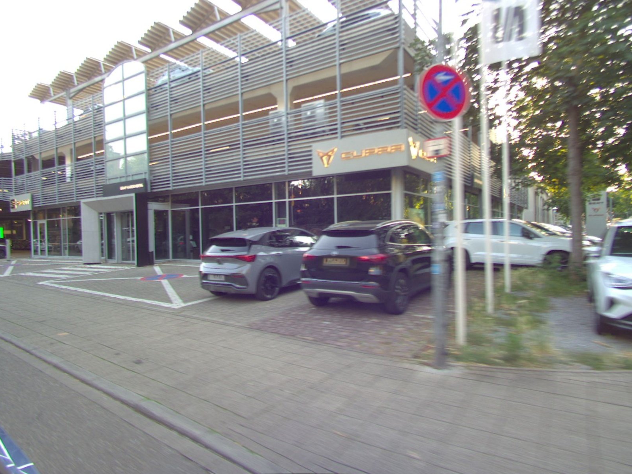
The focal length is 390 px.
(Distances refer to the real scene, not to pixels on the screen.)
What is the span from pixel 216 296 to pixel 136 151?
471 inches

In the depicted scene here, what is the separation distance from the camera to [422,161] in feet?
39.9

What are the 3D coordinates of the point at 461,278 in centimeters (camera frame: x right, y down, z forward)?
(392, 108, 1071)

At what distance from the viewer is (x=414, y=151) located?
37.7ft

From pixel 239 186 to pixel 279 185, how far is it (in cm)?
195

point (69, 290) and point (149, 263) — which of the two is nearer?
point (69, 290)

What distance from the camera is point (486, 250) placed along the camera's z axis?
11.8 meters

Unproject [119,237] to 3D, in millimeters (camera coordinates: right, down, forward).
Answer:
(-9640, 28, 19075)

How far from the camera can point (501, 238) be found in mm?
11539

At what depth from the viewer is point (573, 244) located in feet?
34.9

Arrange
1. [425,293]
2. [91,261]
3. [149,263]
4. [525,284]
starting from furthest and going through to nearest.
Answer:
[91,261] > [149,263] > [525,284] > [425,293]

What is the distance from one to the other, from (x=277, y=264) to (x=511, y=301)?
4702 millimetres

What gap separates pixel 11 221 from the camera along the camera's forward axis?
62.0m

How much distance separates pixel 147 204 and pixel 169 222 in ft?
4.51

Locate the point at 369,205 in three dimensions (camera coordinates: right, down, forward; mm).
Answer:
(4087, -2295, 29984)

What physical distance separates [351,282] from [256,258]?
2572 mm

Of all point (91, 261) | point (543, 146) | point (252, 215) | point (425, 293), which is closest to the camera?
point (425, 293)

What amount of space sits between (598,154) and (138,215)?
1688 cm

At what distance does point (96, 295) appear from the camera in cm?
1064

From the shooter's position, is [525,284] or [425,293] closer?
[425,293]

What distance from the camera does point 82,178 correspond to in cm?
2099

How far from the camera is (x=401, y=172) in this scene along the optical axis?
12410mm
